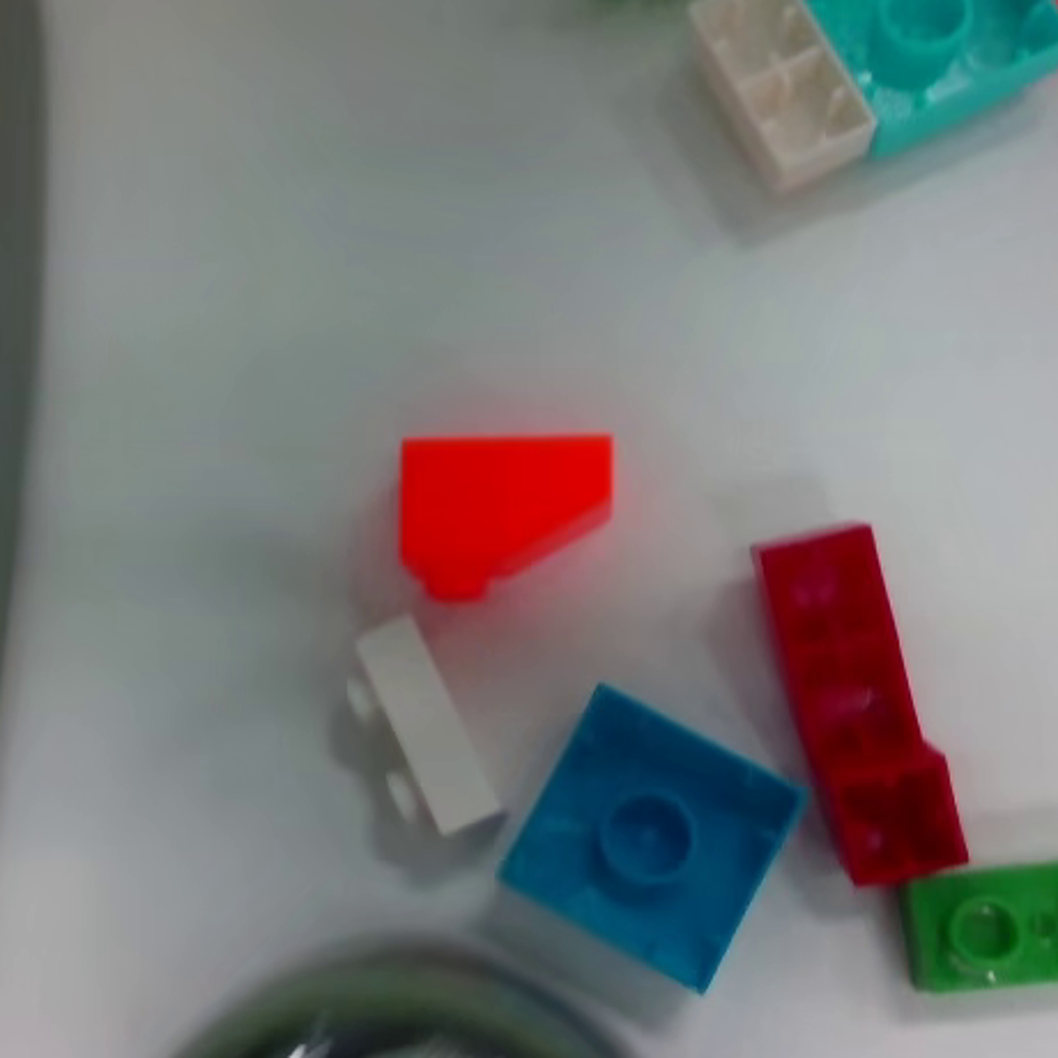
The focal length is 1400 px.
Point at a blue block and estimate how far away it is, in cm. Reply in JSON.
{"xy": [649, 836], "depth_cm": 19.5}
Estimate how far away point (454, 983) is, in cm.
19.9
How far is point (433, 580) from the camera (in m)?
0.208
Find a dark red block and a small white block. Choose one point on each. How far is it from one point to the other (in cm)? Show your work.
Dark red block: pixel (856, 700), depth ≈ 19.3 cm
Small white block: pixel (422, 725), depth ≈ 19.9 cm
Gap across the image ≈ 5.9 cm
Depth gap = 19.9 - 19.3 = 0.6 cm
Straight-line distance = √(gap across the image² + depth gap²) = √(5.9² + 0.6²) = 5.9 cm
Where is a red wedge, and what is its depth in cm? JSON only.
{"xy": [502, 504], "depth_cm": 20.2}
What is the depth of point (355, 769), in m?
0.213
